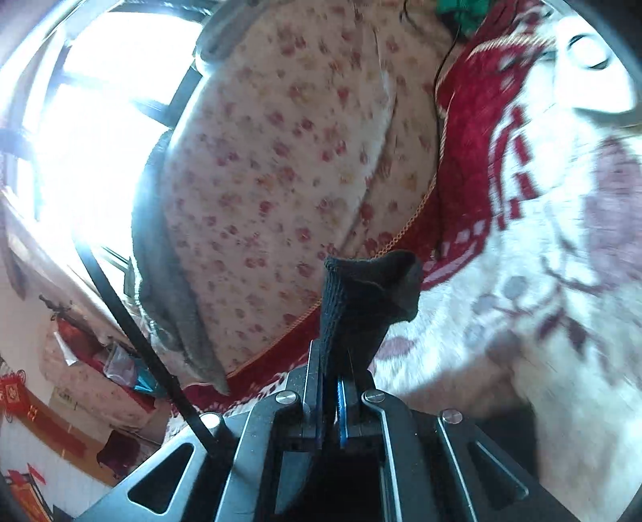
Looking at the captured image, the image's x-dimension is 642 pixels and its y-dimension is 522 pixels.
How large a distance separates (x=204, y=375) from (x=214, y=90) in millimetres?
804

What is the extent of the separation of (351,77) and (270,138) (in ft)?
0.60

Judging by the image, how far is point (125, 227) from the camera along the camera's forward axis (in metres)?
1.09

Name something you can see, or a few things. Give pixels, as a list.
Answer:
- bunched black leg cuff (368, 297)

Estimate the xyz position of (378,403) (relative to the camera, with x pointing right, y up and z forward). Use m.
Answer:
(0.019, -0.040, 0.075)

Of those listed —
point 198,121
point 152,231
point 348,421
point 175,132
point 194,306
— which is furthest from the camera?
point 194,306

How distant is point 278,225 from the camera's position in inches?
17.34

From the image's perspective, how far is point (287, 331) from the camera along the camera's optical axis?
0.50m

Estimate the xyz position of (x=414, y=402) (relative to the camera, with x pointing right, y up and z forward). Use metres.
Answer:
(0.075, -0.097, 0.178)

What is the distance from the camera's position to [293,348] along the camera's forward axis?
1.581 ft

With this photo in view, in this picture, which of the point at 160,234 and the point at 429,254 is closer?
the point at 429,254

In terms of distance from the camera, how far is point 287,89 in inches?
13.07

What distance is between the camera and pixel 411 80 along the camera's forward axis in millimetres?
248

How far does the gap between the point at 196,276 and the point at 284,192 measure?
0.34m

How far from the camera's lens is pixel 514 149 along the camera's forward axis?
0.14 m

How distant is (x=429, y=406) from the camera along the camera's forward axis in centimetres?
16.5

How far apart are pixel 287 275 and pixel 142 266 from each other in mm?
496

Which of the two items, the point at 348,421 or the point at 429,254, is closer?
the point at 348,421
